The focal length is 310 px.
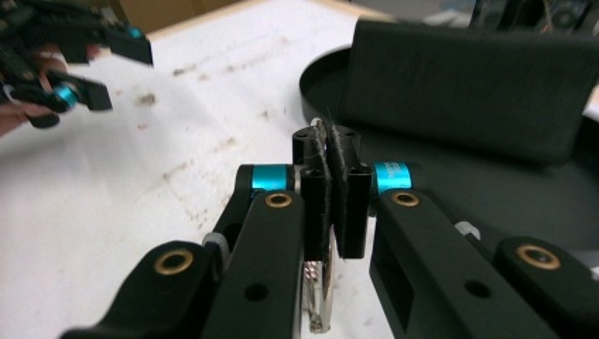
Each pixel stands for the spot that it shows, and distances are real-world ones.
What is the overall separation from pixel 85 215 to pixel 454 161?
31.4cm

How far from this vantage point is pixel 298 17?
20.11 inches

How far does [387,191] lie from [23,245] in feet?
0.97

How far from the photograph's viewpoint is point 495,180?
0.795 feet

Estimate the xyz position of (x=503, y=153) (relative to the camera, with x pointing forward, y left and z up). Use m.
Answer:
(0.252, -0.168, 0.013)

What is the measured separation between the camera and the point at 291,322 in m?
0.04

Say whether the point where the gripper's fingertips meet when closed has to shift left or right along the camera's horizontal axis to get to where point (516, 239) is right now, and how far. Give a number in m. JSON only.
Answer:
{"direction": "right", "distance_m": 0.036}

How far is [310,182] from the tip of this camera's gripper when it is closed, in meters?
0.03

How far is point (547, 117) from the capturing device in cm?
23.1

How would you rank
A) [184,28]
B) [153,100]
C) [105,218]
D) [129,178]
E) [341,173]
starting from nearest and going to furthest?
[341,173]
[105,218]
[129,178]
[153,100]
[184,28]

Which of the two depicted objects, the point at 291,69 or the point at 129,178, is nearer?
the point at 129,178

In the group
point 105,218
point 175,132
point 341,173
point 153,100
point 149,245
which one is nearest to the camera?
point 341,173

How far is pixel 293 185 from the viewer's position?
89 mm

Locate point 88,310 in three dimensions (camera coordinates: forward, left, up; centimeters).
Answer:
(20.0, 13.9, -9.3)

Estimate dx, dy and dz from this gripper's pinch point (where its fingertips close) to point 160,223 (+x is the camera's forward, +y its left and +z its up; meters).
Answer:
(0.131, 0.119, -0.037)

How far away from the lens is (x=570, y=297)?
0.166ft

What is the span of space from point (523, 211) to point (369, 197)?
0.643 feet

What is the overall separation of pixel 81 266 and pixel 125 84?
27.0cm

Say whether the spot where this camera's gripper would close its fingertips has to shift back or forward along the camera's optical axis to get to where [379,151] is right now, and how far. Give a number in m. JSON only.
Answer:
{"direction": "forward", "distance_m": 0.160}

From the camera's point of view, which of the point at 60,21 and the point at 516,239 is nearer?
the point at 516,239

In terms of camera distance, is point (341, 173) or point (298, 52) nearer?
point (341, 173)

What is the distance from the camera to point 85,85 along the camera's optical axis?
21.2 centimetres

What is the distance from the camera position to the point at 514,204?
22.6 centimetres

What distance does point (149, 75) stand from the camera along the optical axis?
16.40 inches

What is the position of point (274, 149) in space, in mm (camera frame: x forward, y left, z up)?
(291, 23, 19)

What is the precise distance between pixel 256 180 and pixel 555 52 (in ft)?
0.83

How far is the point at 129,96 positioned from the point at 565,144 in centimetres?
44.7
